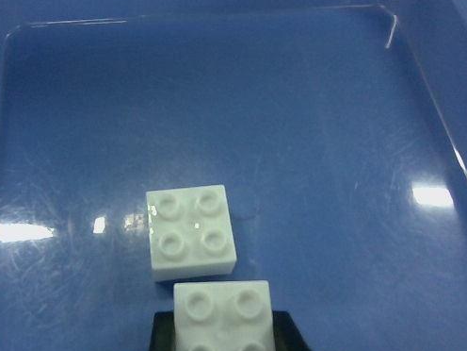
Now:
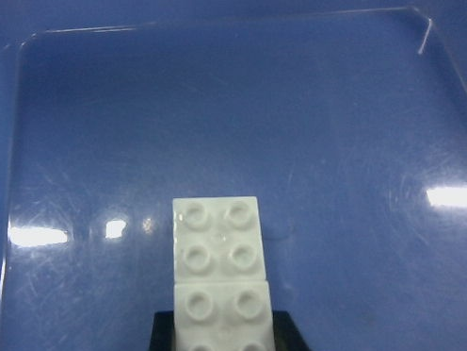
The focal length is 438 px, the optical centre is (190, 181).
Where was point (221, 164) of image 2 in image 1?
[195, 150]
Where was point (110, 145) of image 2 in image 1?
[90, 132]
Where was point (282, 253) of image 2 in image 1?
[250, 232]
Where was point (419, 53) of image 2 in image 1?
[386, 47]
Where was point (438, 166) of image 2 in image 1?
[397, 153]
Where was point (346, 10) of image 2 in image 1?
[316, 7]
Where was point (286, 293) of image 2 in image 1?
[251, 268]
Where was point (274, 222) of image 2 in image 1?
[243, 204]
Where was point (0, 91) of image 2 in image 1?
out of view
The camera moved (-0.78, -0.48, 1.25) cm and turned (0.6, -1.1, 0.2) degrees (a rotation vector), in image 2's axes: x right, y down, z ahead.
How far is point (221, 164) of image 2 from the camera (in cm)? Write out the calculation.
Same point in image 1: (195, 150)
Lens distortion: small
Without the rotation = (195, 150) rotated by (-0.6, 1.1, -0.2) degrees = (203, 155)
Shift in x = 203 - 221 = -18 px
Pixels from centre = 203 - 190 = 13 px
Depth = (focal length · move right - pixels from centre · move ahead) / shift = (438 · (-0.78) - 13 · 1.25) / (-18) = (-341.64 - 16.25) / (-18) = -357.89 / (-18) = 19.9 cm
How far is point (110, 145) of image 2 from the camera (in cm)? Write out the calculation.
Same point in image 1: (90, 132)
Lens distortion: small
Without the rotation = (90, 132) rotated by (-0.6, 1.1, -0.2) degrees = (99, 137)
Shift in x = 99 - 110 = -11 px
Pixels from centre = 99 - 190 = -91 px
Depth = (focal length · move right - pixels from centre · move ahead) / shift = (438 · (-0.78) - (-91) · 1.25) / (-11) = (-341.64 - (-113.75)) / (-11) = -227.89 / (-11) = 20.7 cm
